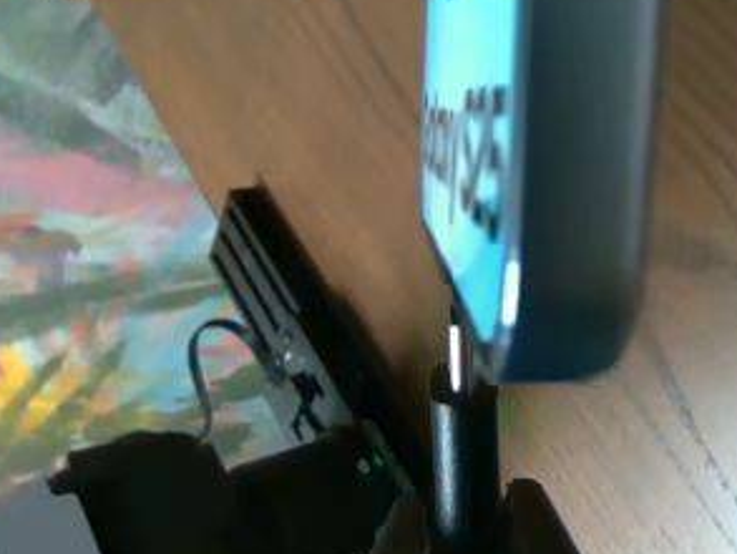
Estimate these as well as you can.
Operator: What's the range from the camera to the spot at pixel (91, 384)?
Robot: 1258 mm.
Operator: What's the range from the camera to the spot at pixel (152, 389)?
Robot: 1341 mm.
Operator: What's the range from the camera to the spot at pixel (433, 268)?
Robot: 395 mm.
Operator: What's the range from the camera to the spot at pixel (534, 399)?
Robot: 350 mm.
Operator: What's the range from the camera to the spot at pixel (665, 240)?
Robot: 281 mm.
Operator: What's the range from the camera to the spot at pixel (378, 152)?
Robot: 419 mm.
